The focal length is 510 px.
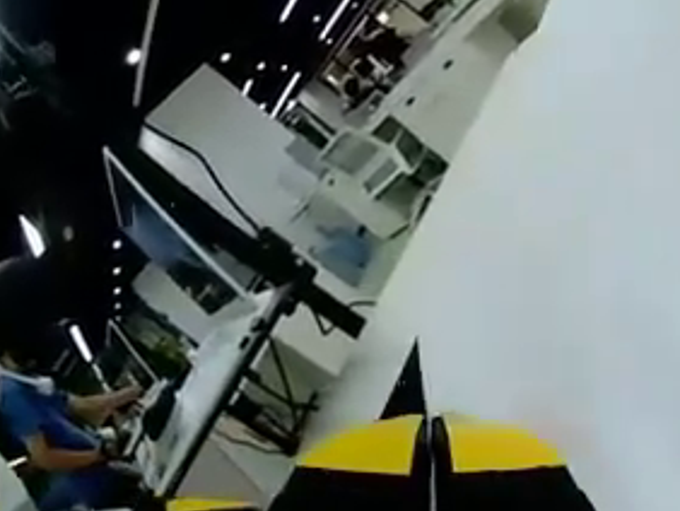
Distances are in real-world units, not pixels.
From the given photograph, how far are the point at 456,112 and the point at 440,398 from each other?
2515mm

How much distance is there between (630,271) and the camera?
25.8 cm

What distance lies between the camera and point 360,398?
1.693 ft

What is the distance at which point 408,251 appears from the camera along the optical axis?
0.714 meters

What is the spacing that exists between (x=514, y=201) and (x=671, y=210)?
0.811 ft

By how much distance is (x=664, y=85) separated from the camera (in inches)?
13.83

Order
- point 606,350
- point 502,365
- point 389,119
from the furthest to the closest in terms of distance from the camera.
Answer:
point 389,119, point 502,365, point 606,350

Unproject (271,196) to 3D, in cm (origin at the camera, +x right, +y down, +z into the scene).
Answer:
(-62.5, -52.2, 456.2)

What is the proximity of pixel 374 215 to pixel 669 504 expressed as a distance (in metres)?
3.571

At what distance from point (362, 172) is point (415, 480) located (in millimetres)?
3440

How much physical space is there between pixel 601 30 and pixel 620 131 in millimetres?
313

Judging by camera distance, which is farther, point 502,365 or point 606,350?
point 502,365

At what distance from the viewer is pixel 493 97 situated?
0.888 metres

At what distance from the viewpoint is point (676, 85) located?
333 mm

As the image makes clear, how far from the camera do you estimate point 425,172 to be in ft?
11.062

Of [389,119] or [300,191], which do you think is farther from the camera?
[300,191]

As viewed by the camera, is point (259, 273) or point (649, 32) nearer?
point (649, 32)

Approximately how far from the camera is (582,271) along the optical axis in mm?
308

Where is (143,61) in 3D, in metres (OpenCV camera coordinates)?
(-1.755, -1.606, 3.966)

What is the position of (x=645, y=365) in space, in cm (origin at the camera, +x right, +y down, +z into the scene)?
(14.0, 5.6, 20.5)

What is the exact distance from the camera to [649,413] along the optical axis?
0.185 metres

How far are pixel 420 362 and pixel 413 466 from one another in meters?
0.370

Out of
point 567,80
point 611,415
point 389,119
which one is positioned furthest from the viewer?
point 389,119
